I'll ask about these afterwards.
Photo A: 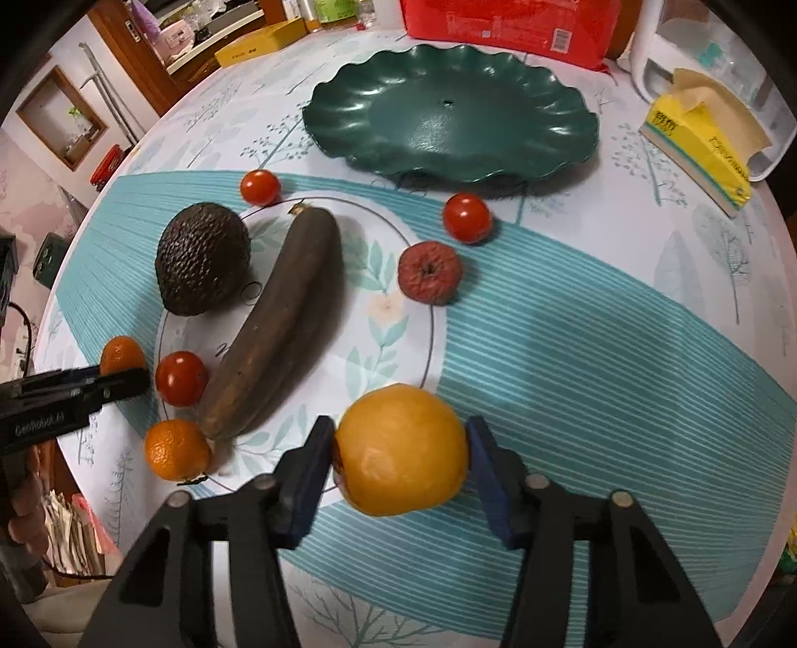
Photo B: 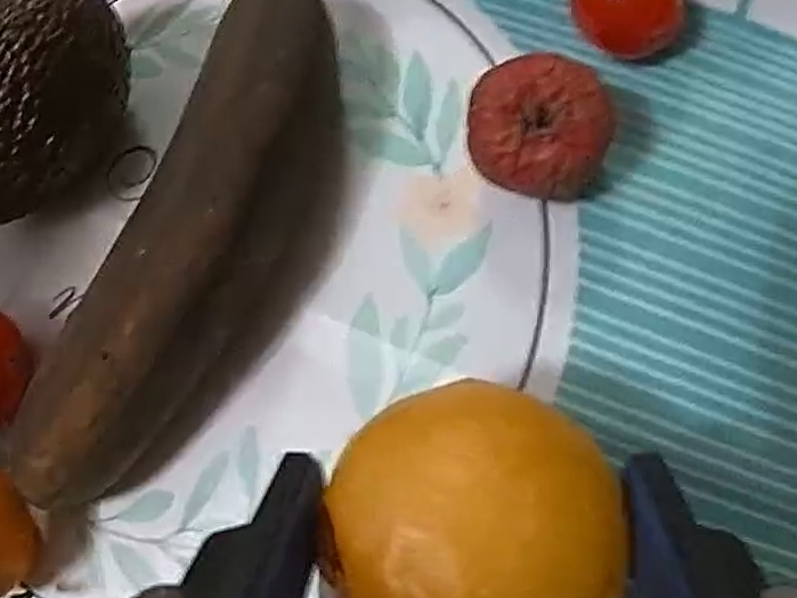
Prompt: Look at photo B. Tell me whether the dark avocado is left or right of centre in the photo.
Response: Left.

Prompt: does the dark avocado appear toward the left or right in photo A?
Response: Left.

